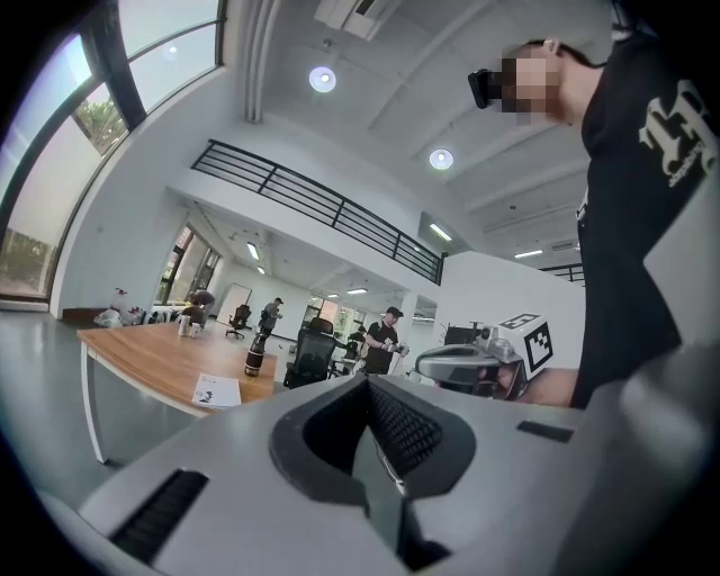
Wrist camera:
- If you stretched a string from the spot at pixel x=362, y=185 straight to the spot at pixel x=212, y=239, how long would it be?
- 16 feet
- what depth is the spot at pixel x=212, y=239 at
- 14 feet
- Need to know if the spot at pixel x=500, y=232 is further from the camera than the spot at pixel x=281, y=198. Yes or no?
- Yes
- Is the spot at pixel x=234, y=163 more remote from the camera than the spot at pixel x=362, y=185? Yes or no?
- No
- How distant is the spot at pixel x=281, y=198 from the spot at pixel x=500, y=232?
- 24 feet
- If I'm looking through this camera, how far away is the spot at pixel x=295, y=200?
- 9 feet
